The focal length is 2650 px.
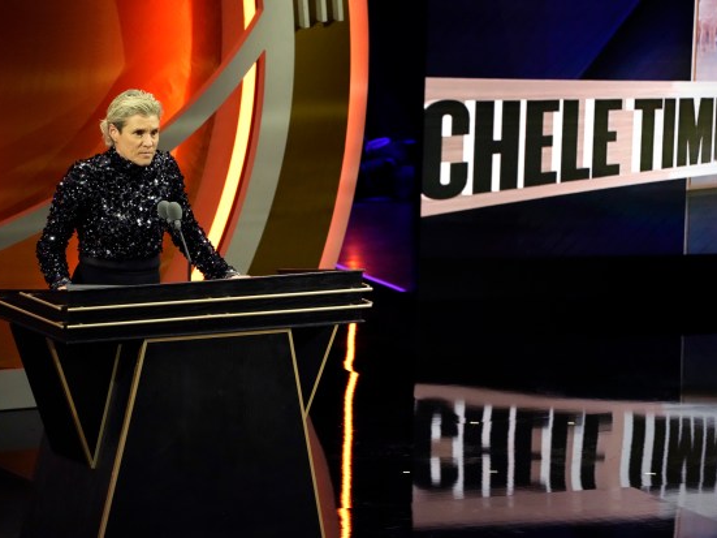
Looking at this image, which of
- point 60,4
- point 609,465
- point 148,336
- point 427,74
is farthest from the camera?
point 427,74

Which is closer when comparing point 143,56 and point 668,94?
point 143,56

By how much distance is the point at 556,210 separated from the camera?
18153mm

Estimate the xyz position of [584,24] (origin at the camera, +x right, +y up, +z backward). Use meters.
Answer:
(1.53, 1.65, -17.93)

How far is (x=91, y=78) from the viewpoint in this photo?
12.6 metres

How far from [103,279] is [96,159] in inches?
13.2

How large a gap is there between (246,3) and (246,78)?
1.18 ft

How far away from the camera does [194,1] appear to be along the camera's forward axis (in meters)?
12.8

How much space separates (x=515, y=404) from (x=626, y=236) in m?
6.15

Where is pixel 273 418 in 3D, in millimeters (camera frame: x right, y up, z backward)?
(-225, -399, -7067)

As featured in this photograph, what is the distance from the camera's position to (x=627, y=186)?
18.4 metres

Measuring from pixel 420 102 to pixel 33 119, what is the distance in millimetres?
5243

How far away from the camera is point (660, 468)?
34.3 feet

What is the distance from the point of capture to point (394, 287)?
19.0 meters

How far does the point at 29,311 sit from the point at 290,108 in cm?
611

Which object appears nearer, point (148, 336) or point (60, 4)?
point (148, 336)

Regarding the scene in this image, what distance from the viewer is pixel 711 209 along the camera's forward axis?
743 inches

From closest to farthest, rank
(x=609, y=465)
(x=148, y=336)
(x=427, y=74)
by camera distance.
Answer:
1. (x=148, y=336)
2. (x=609, y=465)
3. (x=427, y=74)

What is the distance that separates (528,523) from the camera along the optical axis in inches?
351

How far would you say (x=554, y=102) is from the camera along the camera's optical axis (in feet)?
58.6

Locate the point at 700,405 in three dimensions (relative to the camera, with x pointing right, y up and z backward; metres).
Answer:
(1.64, -0.66, -12.74)

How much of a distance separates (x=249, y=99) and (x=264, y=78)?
14cm

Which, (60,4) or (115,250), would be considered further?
(60,4)
